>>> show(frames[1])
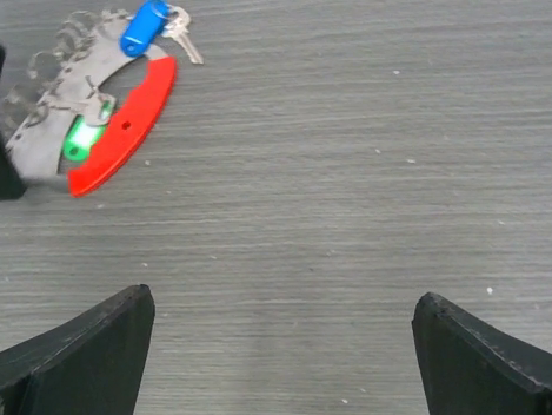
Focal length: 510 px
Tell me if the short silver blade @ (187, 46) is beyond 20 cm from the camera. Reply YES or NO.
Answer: YES.
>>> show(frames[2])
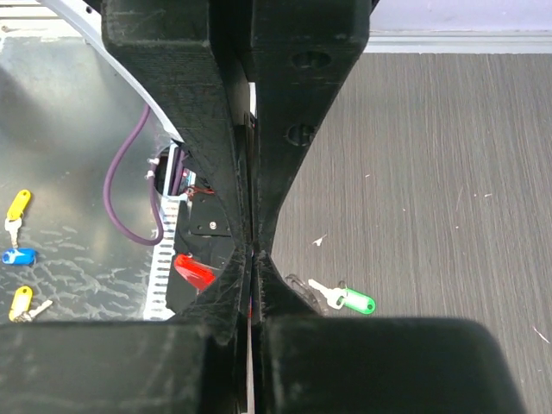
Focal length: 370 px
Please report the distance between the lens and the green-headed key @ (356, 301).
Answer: ~48.2 cm.
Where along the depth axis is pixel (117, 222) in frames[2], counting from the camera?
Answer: ~52.2 cm.
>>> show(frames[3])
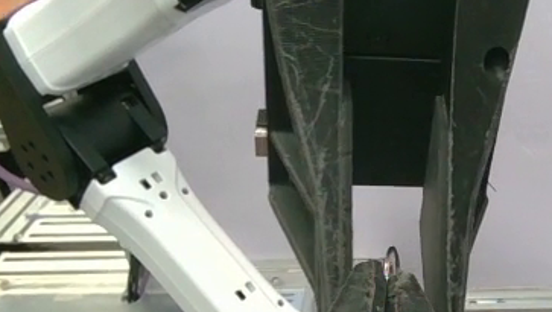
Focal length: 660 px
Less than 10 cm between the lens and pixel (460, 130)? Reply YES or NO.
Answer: NO.
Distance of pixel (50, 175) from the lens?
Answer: ~49.0 cm.
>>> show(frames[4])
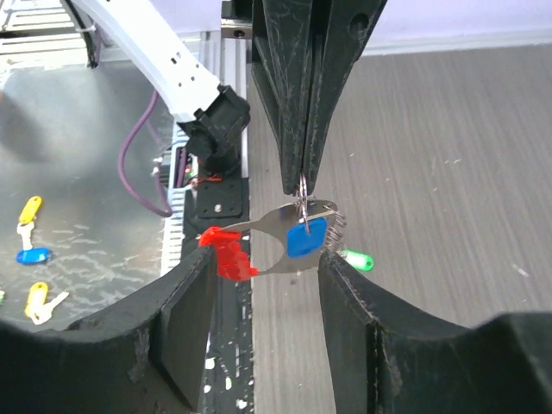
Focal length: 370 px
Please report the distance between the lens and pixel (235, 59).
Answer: ~70.9 cm.
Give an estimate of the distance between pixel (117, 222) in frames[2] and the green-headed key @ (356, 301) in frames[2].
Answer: ~34.6 cm.
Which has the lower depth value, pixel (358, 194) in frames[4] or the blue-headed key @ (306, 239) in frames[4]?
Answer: The blue-headed key @ (306, 239) in frames[4].
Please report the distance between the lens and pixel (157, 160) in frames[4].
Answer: ~61.4 cm.
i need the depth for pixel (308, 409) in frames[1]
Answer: ~27.8 cm.
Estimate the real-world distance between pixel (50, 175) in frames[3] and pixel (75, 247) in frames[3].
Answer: ~46.6 cm.
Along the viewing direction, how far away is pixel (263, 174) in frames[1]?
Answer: ~33.1 cm.
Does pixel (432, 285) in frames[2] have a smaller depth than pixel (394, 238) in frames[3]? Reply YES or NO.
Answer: YES.
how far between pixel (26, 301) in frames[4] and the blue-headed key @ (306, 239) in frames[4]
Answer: ~50.3 cm.
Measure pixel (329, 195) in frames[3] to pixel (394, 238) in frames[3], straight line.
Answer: ~60.9 cm.
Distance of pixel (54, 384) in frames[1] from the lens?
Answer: ~8.9 cm.
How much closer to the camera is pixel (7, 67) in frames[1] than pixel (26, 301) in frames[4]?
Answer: 12.2 cm.
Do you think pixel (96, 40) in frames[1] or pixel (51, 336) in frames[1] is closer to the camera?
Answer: Pixel (51, 336) in frames[1].
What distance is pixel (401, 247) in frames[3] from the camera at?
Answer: ~76.8 cm.
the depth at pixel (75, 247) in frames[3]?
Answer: ~93.0 cm.
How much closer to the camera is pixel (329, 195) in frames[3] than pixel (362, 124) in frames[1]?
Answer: 15.8 cm.
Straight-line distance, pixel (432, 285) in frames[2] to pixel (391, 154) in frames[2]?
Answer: ~19.2 cm.
